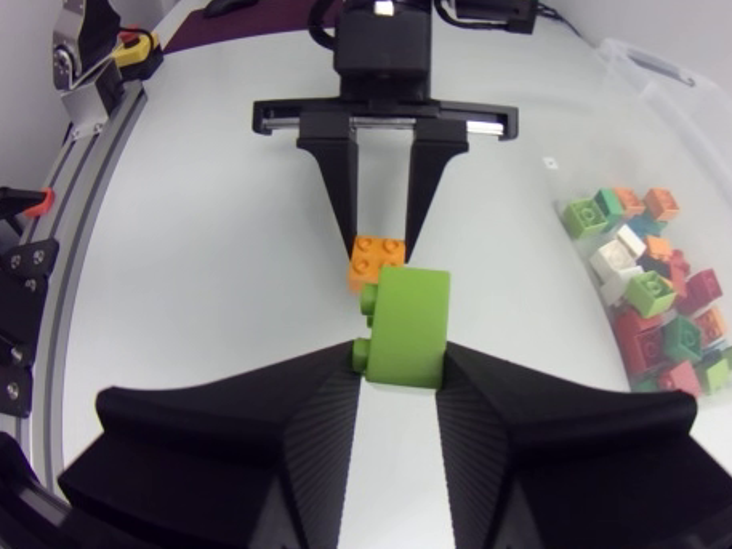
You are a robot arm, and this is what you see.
the point at (237, 128) depth estimate: 37.1 cm.
the green brick seen at (407, 328) distance from lens: 9.3 cm.
lens-to-point at (261, 176) distance: 33.3 cm.
the point at (193, 317) depth (from camera): 25.9 cm.
depth reading for the point at (623, 103): 18.9 cm.
the point at (213, 244) vs the point at (375, 415) nearer camera: The point at (375, 415).
